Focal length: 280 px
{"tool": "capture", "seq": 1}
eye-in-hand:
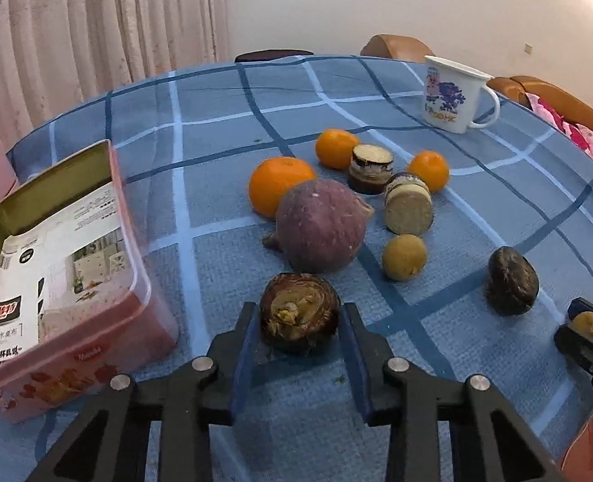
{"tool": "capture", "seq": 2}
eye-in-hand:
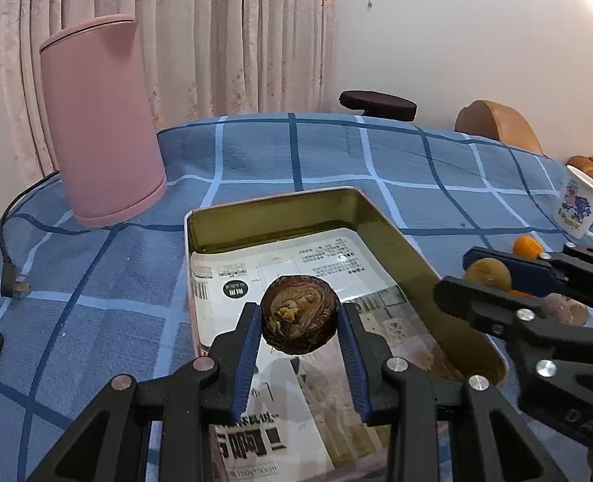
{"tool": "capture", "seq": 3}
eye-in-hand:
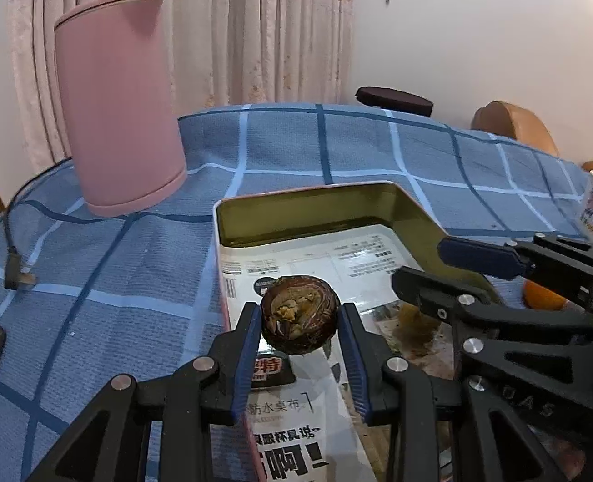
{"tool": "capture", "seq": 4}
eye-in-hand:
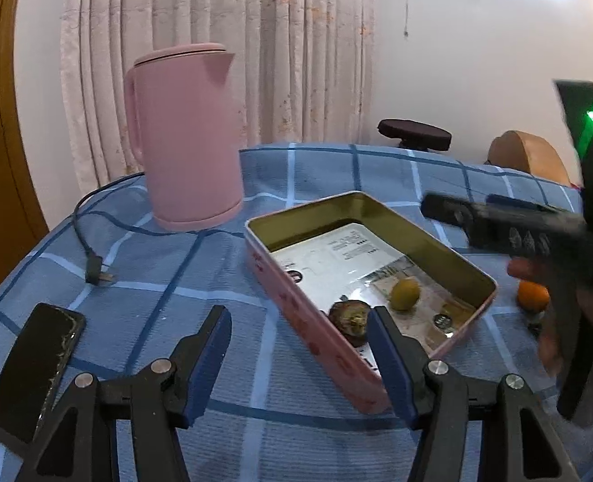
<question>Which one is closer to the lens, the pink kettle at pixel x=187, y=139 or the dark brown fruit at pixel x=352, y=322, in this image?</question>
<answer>the dark brown fruit</answer>
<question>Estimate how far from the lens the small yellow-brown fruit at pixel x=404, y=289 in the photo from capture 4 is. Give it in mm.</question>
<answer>about 226 millimeters</answer>
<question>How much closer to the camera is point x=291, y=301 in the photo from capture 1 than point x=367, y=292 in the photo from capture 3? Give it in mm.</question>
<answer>70 millimeters</answer>
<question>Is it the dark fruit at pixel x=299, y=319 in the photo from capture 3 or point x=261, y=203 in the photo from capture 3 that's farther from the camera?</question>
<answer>point x=261, y=203 in the photo from capture 3</answer>
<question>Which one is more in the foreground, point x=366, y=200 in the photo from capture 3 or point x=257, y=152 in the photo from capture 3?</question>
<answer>point x=366, y=200 in the photo from capture 3</answer>
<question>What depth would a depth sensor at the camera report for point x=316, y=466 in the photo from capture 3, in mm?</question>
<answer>about 102 millimeters</answer>
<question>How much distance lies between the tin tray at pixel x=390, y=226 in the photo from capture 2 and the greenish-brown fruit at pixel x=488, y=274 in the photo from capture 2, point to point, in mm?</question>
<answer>about 105 millimeters</answer>
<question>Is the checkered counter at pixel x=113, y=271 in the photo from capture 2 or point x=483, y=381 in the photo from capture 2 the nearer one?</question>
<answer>point x=483, y=381 in the photo from capture 2</answer>
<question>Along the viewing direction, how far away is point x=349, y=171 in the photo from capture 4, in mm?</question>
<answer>about 433 millimeters</answer>
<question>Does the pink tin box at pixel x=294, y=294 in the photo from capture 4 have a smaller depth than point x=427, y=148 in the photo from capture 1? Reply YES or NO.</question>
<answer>YES</answer>
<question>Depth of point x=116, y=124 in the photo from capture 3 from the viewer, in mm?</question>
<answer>about 207 millimeters</answer>
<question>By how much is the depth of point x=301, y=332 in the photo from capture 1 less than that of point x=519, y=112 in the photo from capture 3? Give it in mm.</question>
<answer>927 millimeters</answer>
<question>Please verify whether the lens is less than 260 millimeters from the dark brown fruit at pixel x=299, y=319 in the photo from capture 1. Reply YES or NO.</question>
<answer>YES</answer>
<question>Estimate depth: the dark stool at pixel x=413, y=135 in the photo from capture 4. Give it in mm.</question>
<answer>about 1891 millimeters</answer>
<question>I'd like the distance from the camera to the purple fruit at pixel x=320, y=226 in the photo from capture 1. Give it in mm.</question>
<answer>about 130 millimeters</answer>
